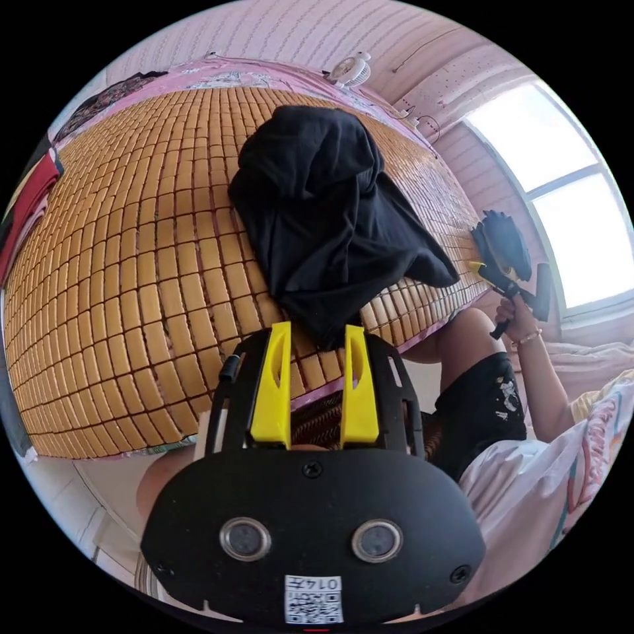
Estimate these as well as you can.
> How far into the scene is the spot at pixel x=175, y=434, counting from the camera?
Estimated at 0.147 m.
> How far into the scene is the spot at pixel x=224, y=323, counting from the camera?
Estimated at 0.194 m.
> How far into the scene is the spot at pixel x=160, y=257, counting from the camera?
Estimated at 0.168 m.
